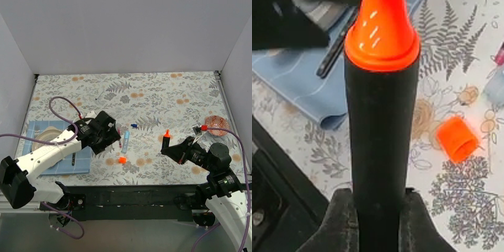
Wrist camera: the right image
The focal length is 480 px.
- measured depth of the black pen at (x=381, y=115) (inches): 4.1
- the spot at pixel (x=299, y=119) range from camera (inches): 22.8
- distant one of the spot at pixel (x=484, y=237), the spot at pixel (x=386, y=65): spot at pixel (x=484, y=237)
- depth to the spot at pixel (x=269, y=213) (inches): 21.1
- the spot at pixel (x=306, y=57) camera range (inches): 24.2
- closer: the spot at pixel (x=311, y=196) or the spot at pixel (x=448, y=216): spot at pixel (x=448, y=216)
